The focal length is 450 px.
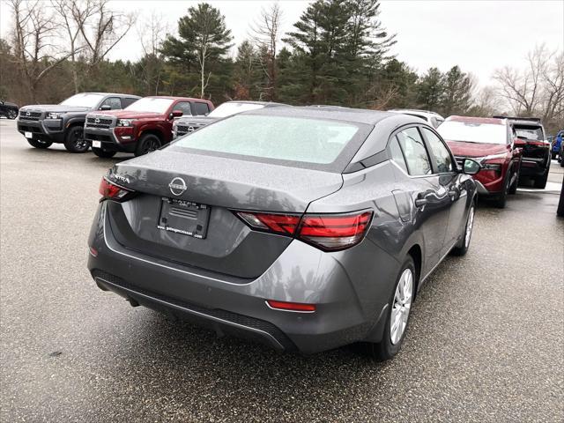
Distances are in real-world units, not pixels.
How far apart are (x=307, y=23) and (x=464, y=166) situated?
39.5m

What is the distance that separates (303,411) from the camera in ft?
7.95

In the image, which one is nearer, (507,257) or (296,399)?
(296,399)

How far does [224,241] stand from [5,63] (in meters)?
53.5

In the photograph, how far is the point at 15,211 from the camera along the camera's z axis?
631 cm

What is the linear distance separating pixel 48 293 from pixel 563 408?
370 cm

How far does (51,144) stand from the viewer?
1477 centimetres

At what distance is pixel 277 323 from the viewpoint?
2209 mm

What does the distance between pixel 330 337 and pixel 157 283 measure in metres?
0.97

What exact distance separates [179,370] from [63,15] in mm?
52594

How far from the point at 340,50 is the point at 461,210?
1537 inches

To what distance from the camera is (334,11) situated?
131 feet

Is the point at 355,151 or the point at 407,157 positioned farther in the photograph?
the point at 407,157

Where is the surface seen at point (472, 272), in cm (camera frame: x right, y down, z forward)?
(205, 66, 486)

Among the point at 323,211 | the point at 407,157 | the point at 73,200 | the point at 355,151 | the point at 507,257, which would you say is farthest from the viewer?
the point at 73,200

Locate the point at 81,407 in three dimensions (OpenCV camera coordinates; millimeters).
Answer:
(-1044, 1021, 2361)

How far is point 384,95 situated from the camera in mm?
40969

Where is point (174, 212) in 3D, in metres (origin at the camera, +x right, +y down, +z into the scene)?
(-0.58, 0.01, 2.43)

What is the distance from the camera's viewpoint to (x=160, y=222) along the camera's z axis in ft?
8.14

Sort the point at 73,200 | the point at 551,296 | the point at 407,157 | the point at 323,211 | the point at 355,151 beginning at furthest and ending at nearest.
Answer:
1. the point at 73,200
2. the point at 551,296
3. the point at 407,157
4. the point at 355,151
5. the point at 323,211

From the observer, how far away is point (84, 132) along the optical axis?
1225cm

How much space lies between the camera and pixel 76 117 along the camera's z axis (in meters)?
13.1

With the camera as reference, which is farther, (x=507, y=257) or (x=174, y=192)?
(x=507, y=257)
